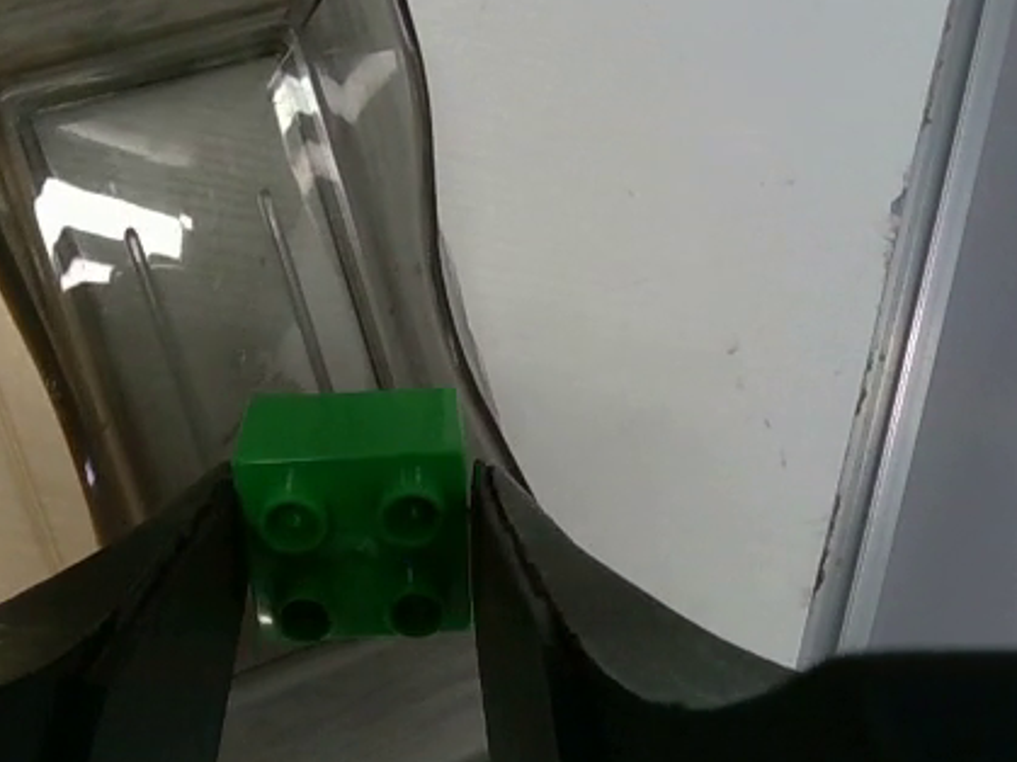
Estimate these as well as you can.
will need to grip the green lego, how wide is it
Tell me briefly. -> For the green lego, the width is 3.1 cm.
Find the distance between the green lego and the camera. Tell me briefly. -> The green lego has a depth from the camera of 13.5 cm.
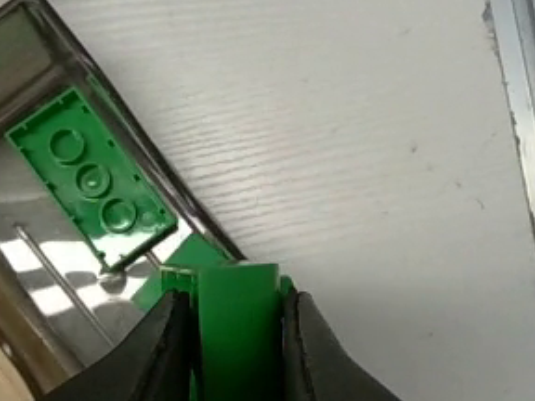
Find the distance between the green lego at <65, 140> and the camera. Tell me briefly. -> The green lego at <65, 140> has a depth from the camera of 27.2 cm.
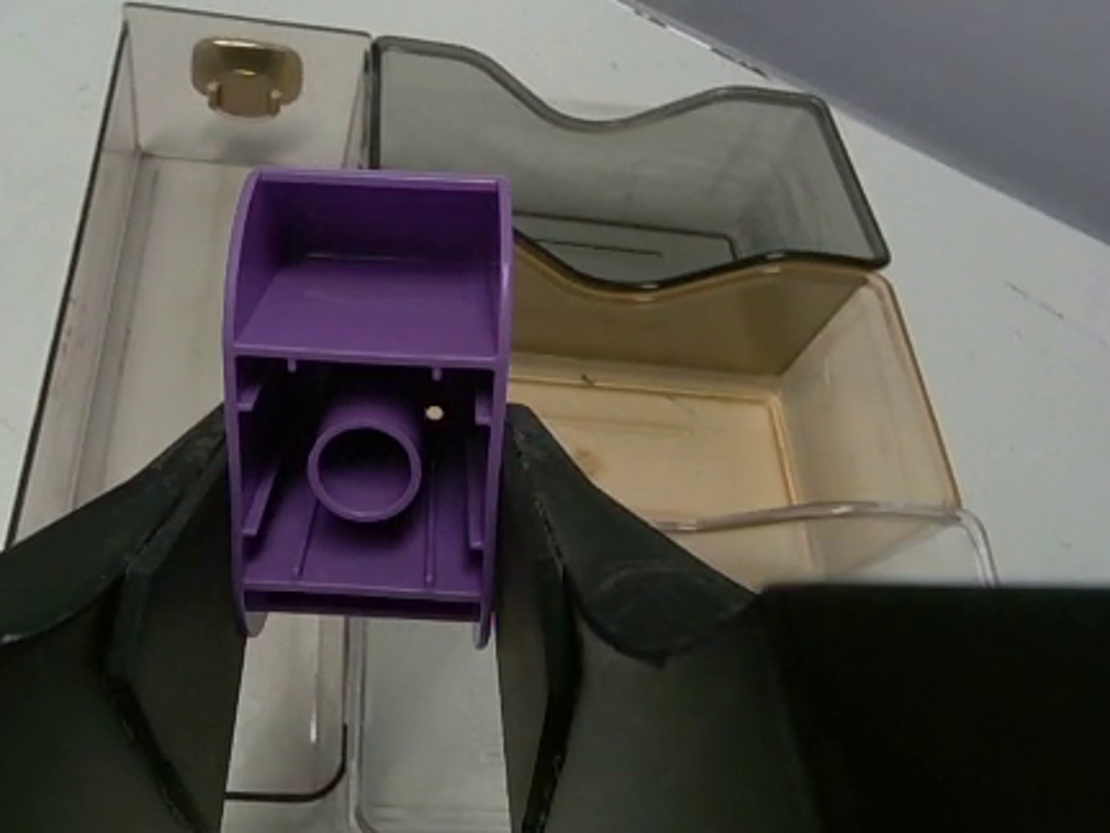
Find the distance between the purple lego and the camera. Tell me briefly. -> The purple lego has a depth from the camera of 13.9 cm.
